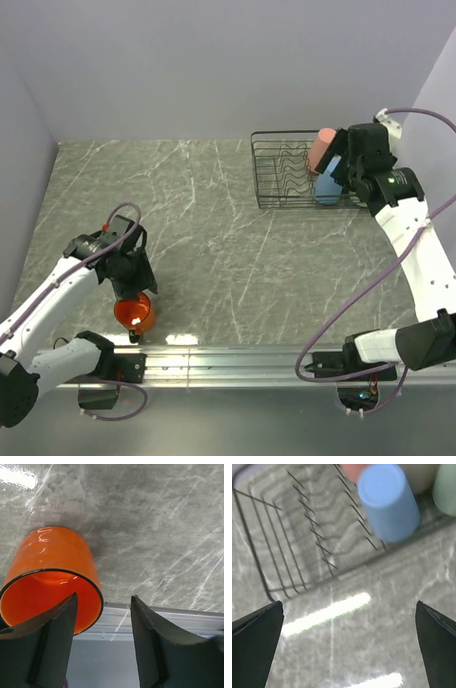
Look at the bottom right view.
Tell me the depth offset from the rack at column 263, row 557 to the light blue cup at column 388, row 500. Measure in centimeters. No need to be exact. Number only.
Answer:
-24
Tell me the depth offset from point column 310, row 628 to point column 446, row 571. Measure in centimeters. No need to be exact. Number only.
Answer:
-8
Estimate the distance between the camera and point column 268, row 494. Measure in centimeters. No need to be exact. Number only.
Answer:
53
